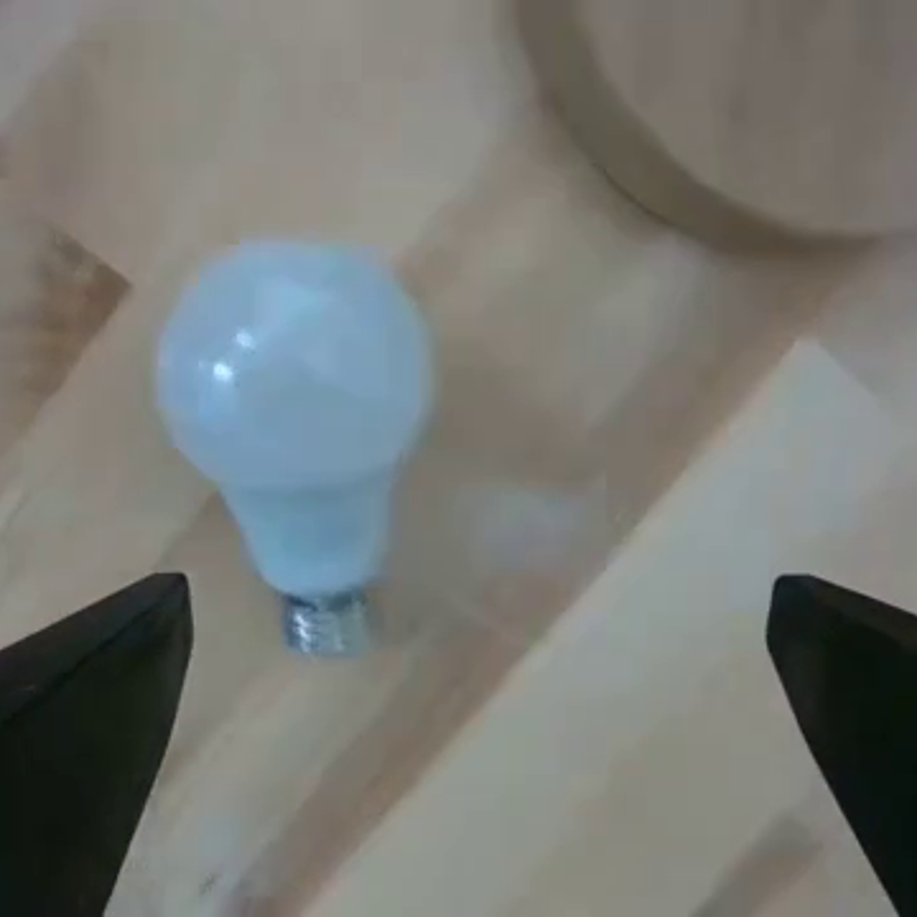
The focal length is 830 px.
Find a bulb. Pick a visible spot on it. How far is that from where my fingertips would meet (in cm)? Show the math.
Where the fingertips would meet: at (486, 610), depth ≈ 11.0 cm
Bulb: at (291, 383), depth ≈ 16.1 cm
Forward = object depth - fingertip depth = 16.1 - 11.0 = 5.1 cm
Right of the fingertips ≈ -3.3 cm
Down from the fingertips ≈ -3.5 cm
Distance = √(forward² + right² + down²) = √(5.1² + (-3.3)² + (-3.5)²) = 7.0 cm
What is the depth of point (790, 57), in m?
0.172
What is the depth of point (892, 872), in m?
0.084
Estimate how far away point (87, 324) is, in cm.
20.4
